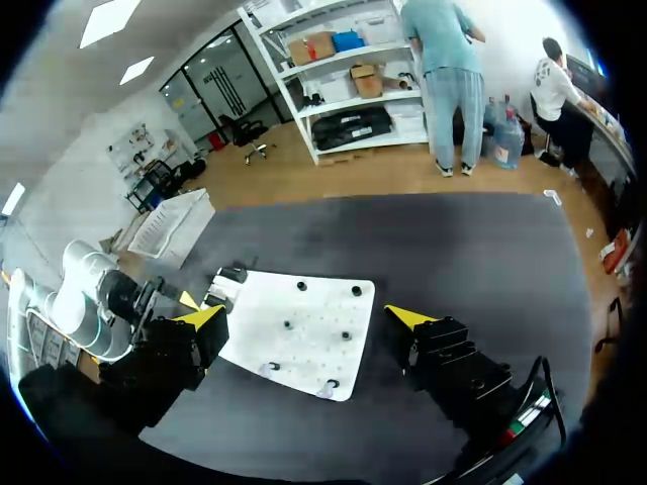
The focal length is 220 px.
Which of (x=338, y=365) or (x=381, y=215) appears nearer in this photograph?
(x=338, y=365)

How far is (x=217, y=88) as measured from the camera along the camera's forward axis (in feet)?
10.329

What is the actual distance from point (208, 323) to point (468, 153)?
1.625 metres

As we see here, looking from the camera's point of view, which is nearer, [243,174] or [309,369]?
[309,369]

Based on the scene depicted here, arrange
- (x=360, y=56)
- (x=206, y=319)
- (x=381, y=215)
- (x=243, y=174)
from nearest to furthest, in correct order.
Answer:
(x=206, y=319) < (x=381, y=215) < (x=360, y=56) < (x=243, y=174)

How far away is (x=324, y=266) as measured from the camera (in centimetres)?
32.6

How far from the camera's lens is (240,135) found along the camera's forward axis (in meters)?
2.356

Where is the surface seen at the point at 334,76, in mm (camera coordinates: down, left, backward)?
(-1350, -189, -1441)

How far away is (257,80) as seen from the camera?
301.8cm

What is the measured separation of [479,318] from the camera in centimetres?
18.3

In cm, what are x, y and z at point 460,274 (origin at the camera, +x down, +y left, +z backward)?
(5.1, -19.6, -23.0)

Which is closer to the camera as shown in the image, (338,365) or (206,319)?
(206,319)

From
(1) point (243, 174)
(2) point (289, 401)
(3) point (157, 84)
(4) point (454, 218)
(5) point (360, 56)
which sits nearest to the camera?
(2) point (289, 401)

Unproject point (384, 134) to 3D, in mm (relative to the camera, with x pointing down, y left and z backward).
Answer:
(-922, -667, -1729)

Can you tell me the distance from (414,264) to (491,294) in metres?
0.121

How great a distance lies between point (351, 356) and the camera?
218mm

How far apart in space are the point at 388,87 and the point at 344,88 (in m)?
0.380

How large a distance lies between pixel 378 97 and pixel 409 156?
587 millimetres

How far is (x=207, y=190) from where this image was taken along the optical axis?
2802 mm

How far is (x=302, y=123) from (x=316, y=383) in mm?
1990

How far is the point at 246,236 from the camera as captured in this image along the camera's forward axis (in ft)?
1.490

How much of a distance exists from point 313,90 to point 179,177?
2625mm

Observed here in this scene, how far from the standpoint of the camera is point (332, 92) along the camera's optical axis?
146.2 centimetres
